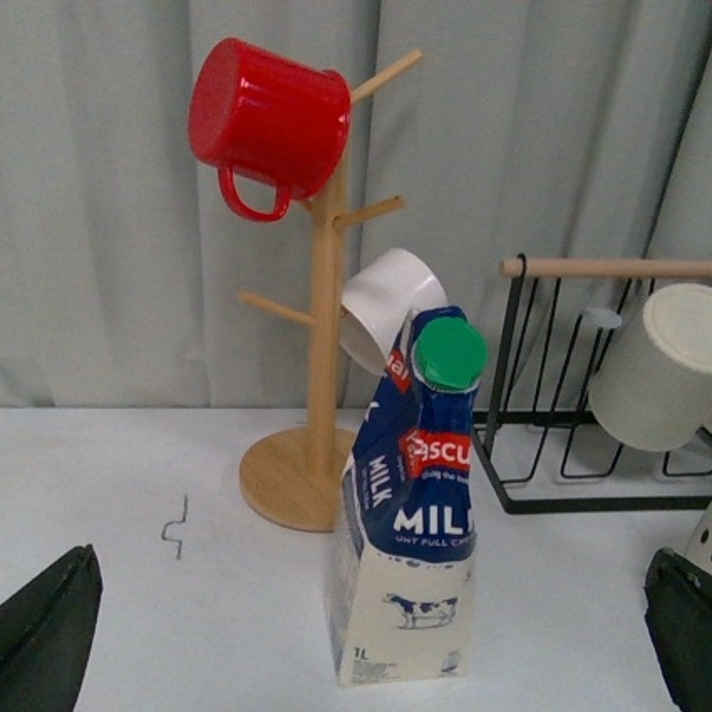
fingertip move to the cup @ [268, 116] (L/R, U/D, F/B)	24 millimeters left; 30 millimeters up; 295 millimeters forward
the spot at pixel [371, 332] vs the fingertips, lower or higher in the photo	higher
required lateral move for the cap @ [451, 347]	right
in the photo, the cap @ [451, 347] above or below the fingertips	above
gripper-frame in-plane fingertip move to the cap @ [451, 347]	55 millimeters right; 47 millimeters down
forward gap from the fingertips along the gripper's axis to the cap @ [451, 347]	180 millimeters
